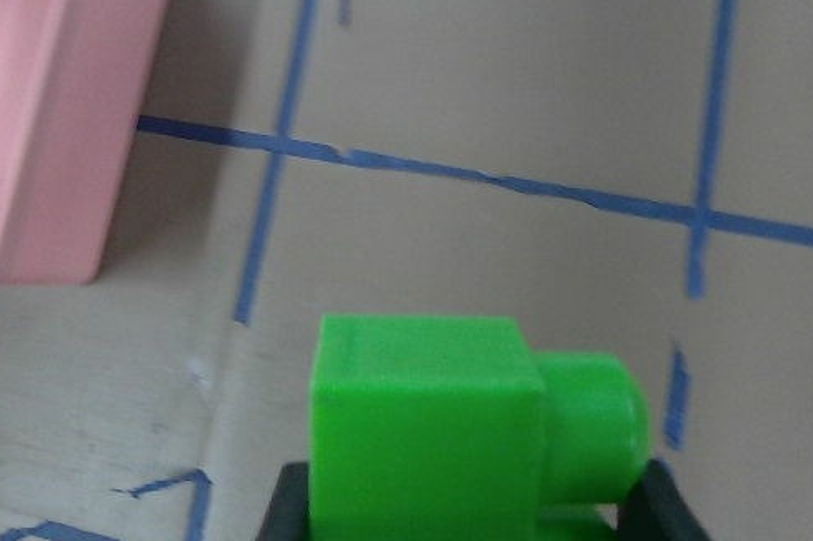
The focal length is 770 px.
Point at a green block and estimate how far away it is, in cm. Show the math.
Position in the image: (450, 433)
Endpoints: (312, 468), (640, 468)
Apparent size = 640 − 312 = 328 px
Real size ≈ 5.8 cm
Distance from the camera = focal length × real size ÷ apparent size = 770 × 5.8 ÷ 328 = 13.6 cm
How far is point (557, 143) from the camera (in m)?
0.42
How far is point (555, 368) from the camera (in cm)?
14.4
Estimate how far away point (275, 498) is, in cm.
13.9
